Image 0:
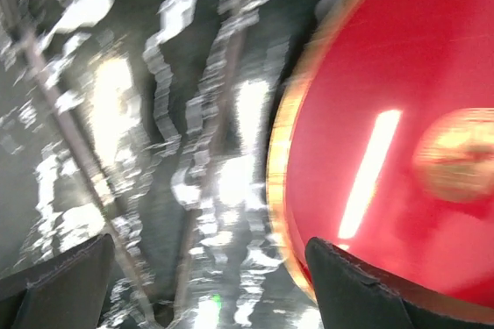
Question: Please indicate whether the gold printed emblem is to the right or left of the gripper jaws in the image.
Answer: Right

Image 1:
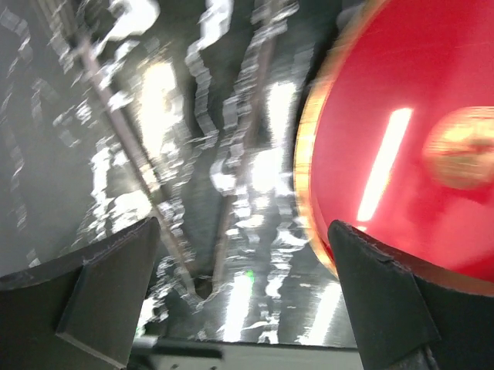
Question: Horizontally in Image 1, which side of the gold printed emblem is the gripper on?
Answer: Left

